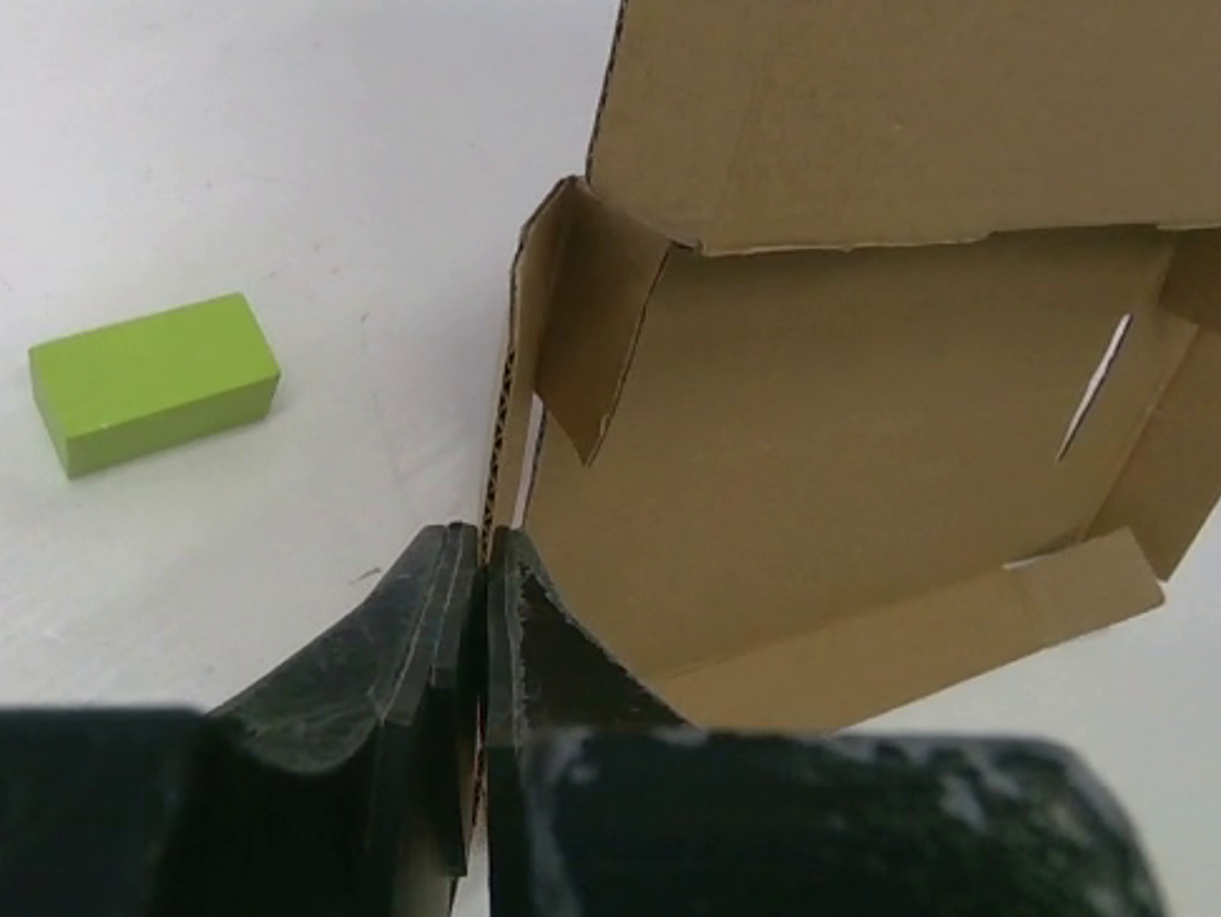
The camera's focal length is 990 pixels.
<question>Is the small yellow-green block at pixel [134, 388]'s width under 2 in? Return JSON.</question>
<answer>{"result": true}</answer>
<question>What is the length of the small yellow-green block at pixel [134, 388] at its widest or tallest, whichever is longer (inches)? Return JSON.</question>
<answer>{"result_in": 2.0}</answer>
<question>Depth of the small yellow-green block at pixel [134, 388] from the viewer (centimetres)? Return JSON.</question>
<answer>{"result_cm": 22.0}</answer>
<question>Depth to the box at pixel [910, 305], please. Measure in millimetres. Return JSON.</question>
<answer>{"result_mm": 213}</answer>
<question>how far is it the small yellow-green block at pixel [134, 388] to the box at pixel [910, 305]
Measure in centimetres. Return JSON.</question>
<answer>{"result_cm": 17.2}</answer>
